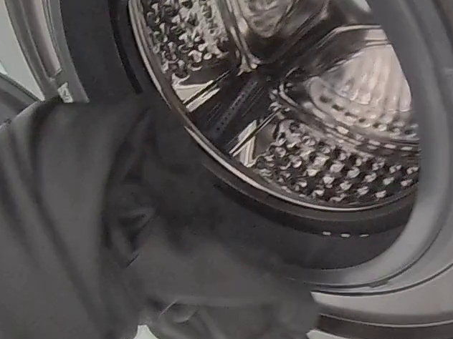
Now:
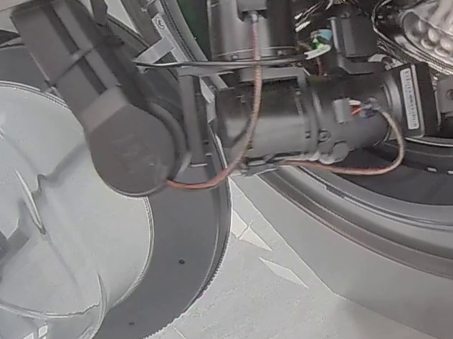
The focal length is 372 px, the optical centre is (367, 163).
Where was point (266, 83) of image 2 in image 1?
moved
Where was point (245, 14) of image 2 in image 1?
moved
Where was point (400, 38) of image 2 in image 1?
[308, 104]
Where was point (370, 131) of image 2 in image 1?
moved
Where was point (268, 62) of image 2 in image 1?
moved
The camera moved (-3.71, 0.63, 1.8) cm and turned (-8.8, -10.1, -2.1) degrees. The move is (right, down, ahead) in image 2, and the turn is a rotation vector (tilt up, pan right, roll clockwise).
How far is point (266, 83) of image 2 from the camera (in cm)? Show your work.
Same point in image 1: it moved, so can't triangulate
Depth ≈ 21.6 cm
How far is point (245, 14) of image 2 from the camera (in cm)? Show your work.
Same point in image 1: it moved, so can't triangulate
Depth ≈ 19.8 cm
